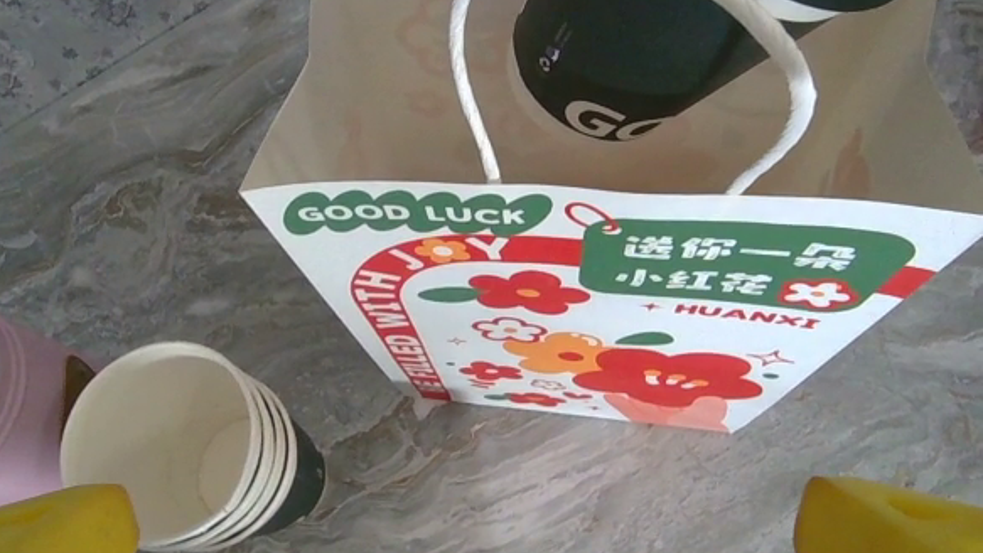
Question: If this photo were cropped to just its right half, would most of the dark cup near <663, 16> survive the crop?
Answer: yes

Question: Which edge of the photo, left or right, is the dark cup near <663, 16> farther from?
Answer: left

